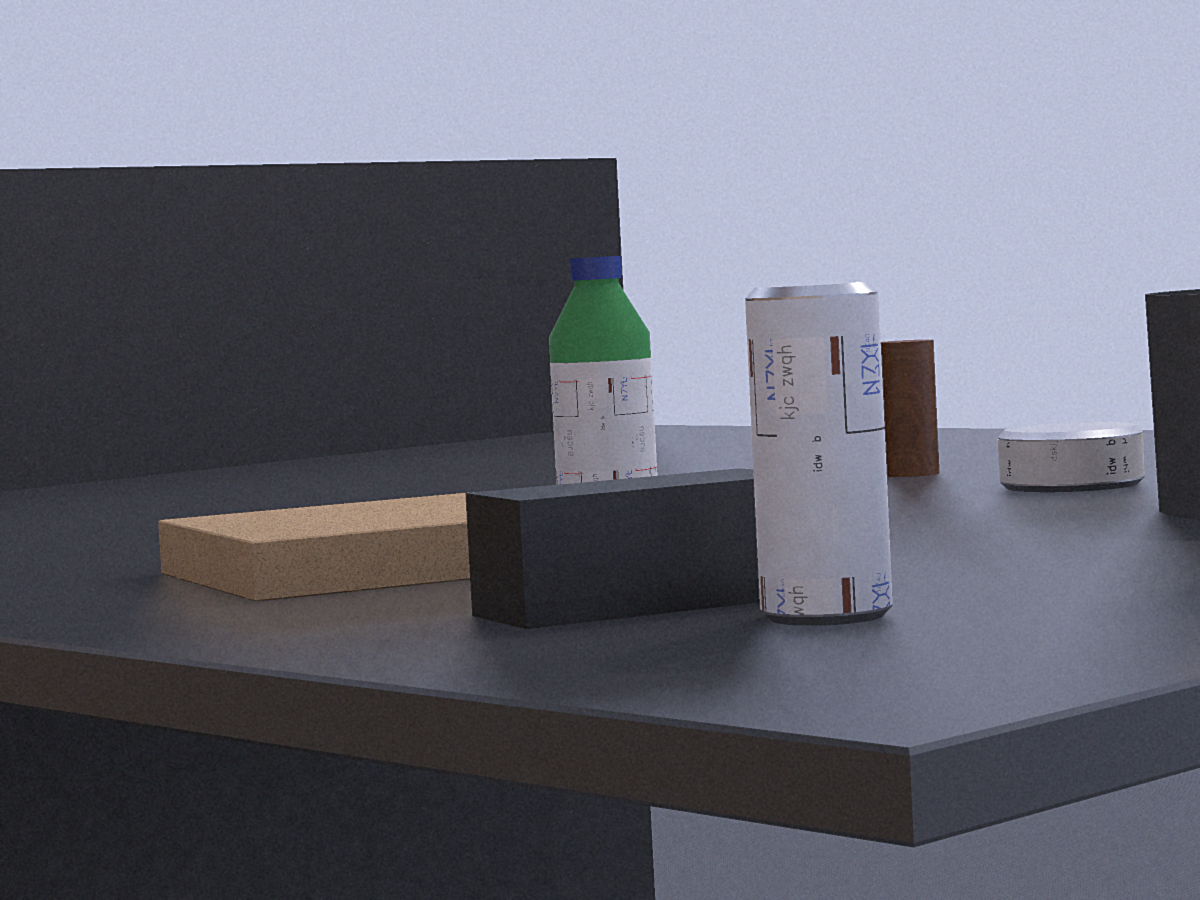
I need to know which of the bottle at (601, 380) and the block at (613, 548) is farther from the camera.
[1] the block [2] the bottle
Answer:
[2] the bottle
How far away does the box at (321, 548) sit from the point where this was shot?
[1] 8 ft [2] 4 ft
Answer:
[2] 4 ft
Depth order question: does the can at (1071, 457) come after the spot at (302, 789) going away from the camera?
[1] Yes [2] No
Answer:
[2] No
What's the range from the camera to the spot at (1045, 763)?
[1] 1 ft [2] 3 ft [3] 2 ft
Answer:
[2] 3 ft
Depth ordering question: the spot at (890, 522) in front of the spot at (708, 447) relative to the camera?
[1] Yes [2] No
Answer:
[1] Yes
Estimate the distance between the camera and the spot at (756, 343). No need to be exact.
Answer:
4 ft
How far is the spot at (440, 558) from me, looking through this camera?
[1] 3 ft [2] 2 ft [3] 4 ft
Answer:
[3] 4 ft
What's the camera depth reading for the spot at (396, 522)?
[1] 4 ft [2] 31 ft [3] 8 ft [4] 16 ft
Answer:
[1] 4 ft
